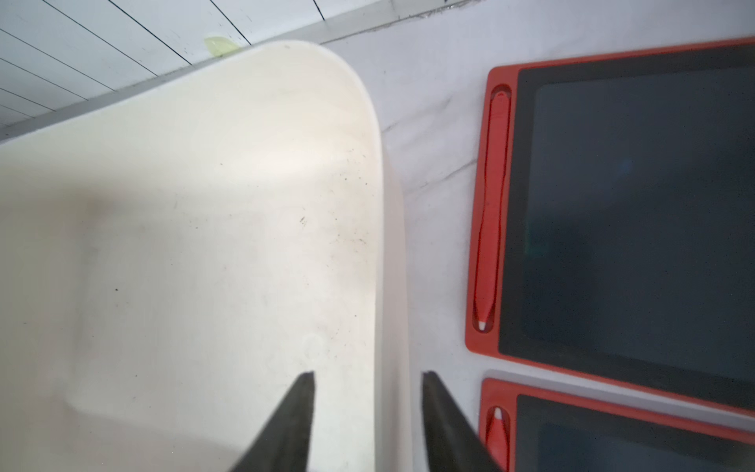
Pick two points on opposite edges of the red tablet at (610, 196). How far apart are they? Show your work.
Actual size: about 14.1 cm
Edge pixels: (610, 54), (610, 382)
Apparent size = 382 - 54 = 328 px
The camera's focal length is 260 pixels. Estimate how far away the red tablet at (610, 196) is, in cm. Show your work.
Depth = focal length * actual size / apparent size = 260 * 14.1 / 328 = 11.2 cm
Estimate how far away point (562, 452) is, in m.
0.116
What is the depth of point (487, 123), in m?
0.143
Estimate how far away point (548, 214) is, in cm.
12.8
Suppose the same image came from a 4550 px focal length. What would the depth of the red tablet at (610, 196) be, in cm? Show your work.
Depth = focal length * actual size / apparent size = 4550 * 14.1 / 328 = 195.6 cm
